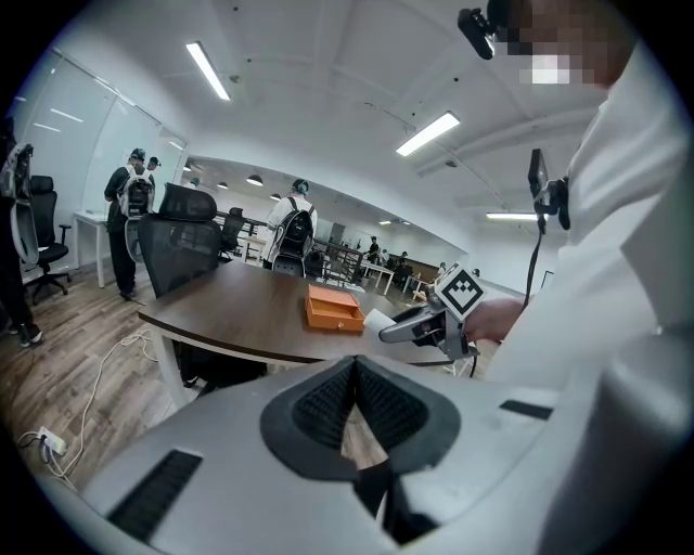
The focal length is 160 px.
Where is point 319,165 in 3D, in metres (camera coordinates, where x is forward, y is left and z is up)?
(3.015, 0.611, 2.336)

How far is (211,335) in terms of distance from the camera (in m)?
0.358

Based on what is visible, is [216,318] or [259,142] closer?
[216,318]

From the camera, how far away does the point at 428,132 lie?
1.569m

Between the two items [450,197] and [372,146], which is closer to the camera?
[372,146]

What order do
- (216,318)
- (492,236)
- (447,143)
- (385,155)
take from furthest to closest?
(492,236), (385,155), (447,143), (216,318)

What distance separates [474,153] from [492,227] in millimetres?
2895

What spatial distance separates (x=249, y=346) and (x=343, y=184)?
3597 mm

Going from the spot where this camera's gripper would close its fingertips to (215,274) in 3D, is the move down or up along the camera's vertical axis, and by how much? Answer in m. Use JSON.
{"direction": "up", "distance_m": 0.063}

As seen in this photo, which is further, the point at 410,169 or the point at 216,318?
the point at 410,169

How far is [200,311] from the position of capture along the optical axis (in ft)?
1.371

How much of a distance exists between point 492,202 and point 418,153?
226.9 cm

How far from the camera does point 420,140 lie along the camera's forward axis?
5.810ft

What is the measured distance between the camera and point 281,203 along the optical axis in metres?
1.453

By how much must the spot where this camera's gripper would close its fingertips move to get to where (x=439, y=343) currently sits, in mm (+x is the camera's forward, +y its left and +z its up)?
(166, -166, -74)

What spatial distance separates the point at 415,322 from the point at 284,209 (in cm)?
155.2

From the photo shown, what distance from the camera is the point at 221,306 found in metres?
0.500

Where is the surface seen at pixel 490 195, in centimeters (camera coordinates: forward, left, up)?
(291.0, -336.0, 191.9)

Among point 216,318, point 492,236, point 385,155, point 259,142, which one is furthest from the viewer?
point 492,236

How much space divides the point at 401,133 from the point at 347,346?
3324mm

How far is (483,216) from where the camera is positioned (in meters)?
3.822

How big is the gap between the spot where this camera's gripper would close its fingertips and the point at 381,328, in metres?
0.206

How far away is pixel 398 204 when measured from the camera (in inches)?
144.91

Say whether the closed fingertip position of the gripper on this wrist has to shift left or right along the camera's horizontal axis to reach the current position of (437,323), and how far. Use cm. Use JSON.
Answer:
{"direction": "right", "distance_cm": 15.3}

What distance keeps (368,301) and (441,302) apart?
88.8cm

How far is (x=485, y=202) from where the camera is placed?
325.2 centimetres

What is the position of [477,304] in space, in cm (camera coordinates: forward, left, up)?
(21.8, -20.4, -4.4)
